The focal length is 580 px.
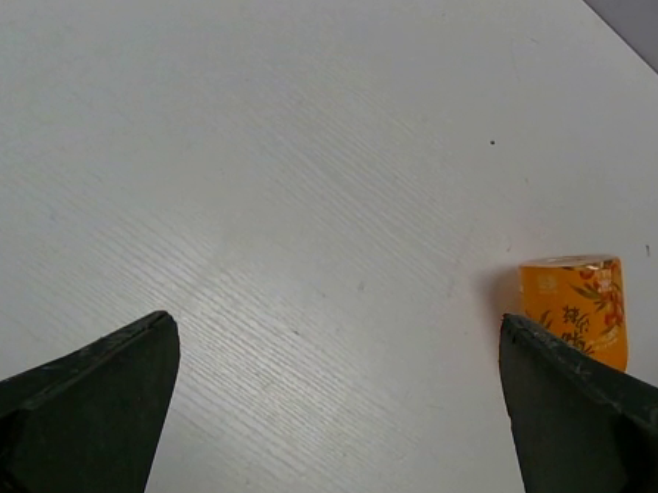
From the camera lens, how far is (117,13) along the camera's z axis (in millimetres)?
355

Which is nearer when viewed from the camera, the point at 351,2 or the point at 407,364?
the point at 407,364

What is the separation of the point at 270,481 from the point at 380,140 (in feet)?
0.74

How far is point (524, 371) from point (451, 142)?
31.4cm

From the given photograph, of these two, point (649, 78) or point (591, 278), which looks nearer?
point (591, 278)

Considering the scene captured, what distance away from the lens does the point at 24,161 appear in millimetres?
315

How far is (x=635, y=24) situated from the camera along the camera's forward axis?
1.642 feet

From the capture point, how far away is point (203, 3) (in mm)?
377

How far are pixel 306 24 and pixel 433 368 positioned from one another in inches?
9.72

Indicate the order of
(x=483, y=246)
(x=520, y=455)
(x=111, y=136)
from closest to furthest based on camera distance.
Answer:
(x=520, y=455)
(x=111, y=136)
(x=483, y=246)

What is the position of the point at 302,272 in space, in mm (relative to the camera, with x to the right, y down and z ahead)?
(-16, 16, 351)

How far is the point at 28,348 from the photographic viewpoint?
11.47 inches

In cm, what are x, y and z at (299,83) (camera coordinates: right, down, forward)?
(-1.9, -10.8, 38.6)

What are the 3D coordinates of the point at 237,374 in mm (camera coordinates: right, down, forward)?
(-50, 71, 322)

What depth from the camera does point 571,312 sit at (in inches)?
13.24

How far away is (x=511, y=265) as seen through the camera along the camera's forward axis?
40.5 centimetres

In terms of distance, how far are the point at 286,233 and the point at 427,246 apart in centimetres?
9.8

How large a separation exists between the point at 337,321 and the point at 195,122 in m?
0.15

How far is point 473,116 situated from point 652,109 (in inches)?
7.81

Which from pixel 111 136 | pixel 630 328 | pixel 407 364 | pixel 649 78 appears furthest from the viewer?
pixel 649 78

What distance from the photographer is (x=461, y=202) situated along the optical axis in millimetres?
405

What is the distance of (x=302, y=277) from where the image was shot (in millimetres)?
350

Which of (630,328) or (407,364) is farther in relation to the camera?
(630,328)
